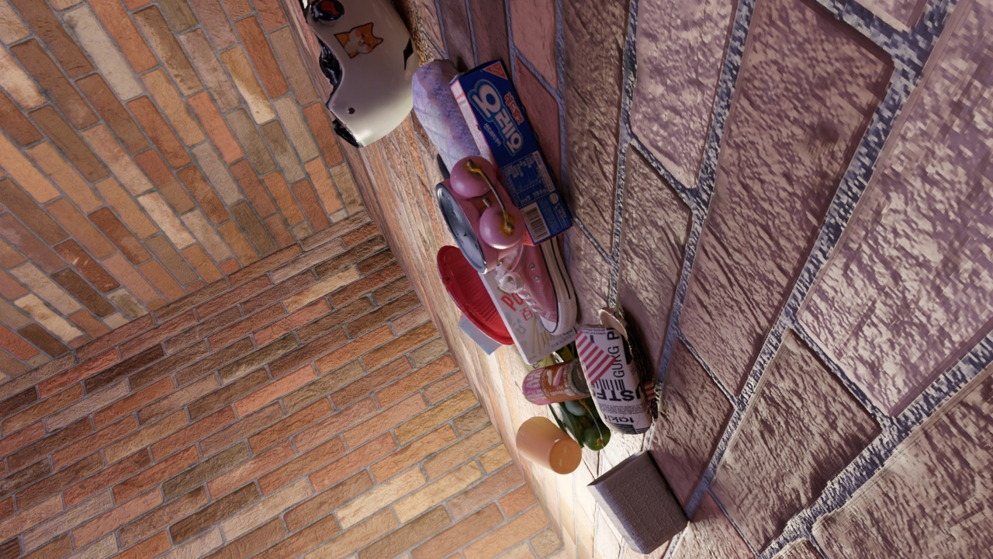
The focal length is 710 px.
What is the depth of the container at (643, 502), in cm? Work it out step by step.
Edge pixels: (616, 465), (667, 541)
Physical span ≈ 13.0 cm
Apparent span = √((667 − 616)² + (541 − 465)²) = 92 px
Distance = focal length × physical span ÷ apparent span = 710 × 13.0 ÷ 92 = 100.3 cm
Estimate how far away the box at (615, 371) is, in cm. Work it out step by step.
Edge pixels: (598, 310), (649, 427)
Physical span ≈ 14.8 cm
Apparent span = √((649 − 598)² + (427 − 310)²) = 128 px
Distance = focal length × physical span ÷ apparent span = 710 × 14.8 ÷ 128 = 82.1 cm
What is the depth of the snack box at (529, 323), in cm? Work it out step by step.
Edge pixels: (493, 270), (546, 356)
Physical span ≈ 14.8 cm
Apparent span = √((546 − 493)² + (356 − 270)²) = 101 px
Distance = focal length × physical span ÷ apparent span = 710 × 14.8 ÷ 101 = 104.0 cm
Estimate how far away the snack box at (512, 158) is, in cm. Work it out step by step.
Edge pixels: (473, 68), (554, 236)
Physical span ≈ 21.3 cm
Apparent span = √((554 − 473)² + (236 − 68)²) = 187 px
Distance = focal length × physical span ÷ apparent span = 710 × 21.3 ÷ 187 = 80.9 cm
